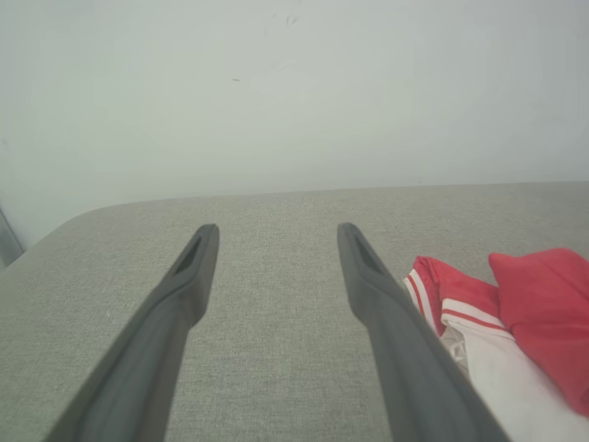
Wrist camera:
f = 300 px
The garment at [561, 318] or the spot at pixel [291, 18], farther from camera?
Probably the spot at pixel [291, 18].
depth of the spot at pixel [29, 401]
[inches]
Around 8 in.
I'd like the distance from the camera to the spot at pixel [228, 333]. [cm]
About 25 cm.
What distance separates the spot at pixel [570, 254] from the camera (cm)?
The camera is 20 cm from the spot at pixel [570, 254].
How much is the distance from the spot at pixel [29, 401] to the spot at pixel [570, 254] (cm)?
Looks like 40 cm.
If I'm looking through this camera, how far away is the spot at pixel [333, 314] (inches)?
That's 10 in.
